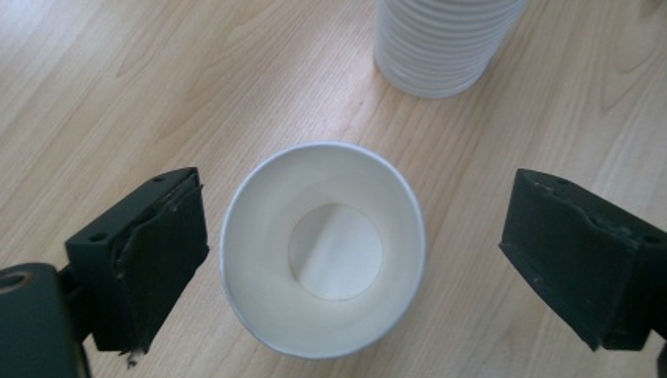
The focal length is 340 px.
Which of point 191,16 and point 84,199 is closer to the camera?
point 84,199

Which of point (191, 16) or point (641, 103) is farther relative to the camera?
point (191, 16)

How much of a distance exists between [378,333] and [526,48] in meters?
0.201

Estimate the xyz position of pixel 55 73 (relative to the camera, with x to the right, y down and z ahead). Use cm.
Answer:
(-19.3, -8.0, 23.5)

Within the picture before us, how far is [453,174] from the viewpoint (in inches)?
7.86

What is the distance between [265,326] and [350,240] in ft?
0.291

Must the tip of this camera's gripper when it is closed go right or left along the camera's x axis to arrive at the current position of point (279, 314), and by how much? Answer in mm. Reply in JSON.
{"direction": "left", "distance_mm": 31}

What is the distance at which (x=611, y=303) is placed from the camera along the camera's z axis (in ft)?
0.210

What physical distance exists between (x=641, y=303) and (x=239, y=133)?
7.86 inches

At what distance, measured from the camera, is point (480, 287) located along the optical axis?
185 mm

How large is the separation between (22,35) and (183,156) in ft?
0.523

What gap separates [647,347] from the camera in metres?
0.174

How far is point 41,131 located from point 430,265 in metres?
0.264

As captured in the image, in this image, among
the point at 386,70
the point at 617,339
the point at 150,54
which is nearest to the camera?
the point at 617,339

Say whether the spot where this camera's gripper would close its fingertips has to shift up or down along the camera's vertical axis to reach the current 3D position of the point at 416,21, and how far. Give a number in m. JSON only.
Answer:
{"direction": "up", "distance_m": 0.077}

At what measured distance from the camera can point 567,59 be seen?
21.0cm

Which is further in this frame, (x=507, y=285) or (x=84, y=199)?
(x=84, y=199)

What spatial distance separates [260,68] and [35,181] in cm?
16.2

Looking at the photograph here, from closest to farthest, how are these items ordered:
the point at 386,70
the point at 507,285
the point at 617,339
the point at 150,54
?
the point at 617,339 < the point at 507,285 < the point at 386,70 < the point at 150,54

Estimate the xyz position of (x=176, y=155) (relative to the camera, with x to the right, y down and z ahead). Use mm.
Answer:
(-99, -22, 215)

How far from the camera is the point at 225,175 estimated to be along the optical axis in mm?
210

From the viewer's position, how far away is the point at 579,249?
0.071 m

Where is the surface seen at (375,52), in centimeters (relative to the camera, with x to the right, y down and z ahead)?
(2.5, -8.3, 20.8)

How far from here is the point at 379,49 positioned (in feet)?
0.644

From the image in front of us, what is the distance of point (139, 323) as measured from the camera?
67 mm

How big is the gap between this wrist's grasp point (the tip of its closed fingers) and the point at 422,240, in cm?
2.6

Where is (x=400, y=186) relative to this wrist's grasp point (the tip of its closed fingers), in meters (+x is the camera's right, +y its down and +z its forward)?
(0.014, -0.003, 0.012)
